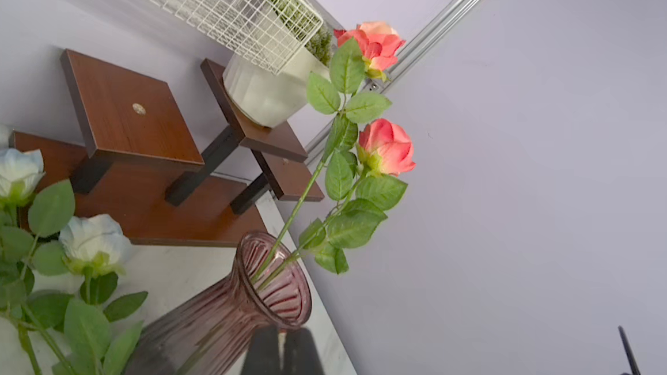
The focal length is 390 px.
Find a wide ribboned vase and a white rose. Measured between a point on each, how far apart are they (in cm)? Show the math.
Wide ribboned vase: at (190, 345), depth ≈ 38.4 cm
White rose: at (95, 242), depth ≈ 44.8 cm
Gap in the image plane ≈ 14.9 cm
Depth gap = 44.8 − 38.4 = 6.4 cm
Total distance = √(gap in the image plane² + depth gap²) = √(14.9² + 6.4²) = 16.2 cm
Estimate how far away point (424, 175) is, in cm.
78.1
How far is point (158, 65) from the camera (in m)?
0.576
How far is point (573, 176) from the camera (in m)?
0.630
